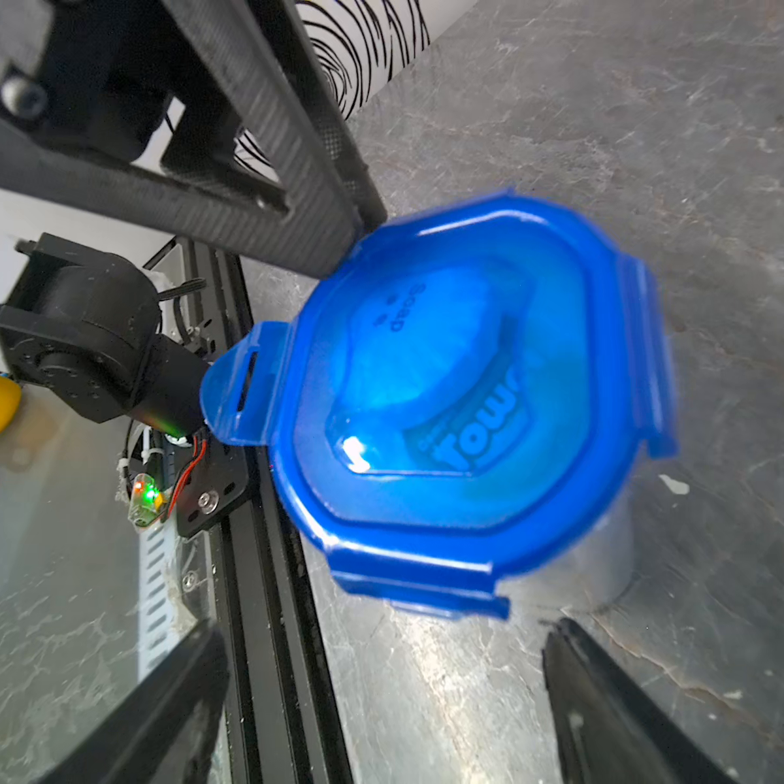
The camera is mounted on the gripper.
Estimate the distance between the fingertips and the lid @ (x=455, y=401). A rough figure will do. -> about 2in
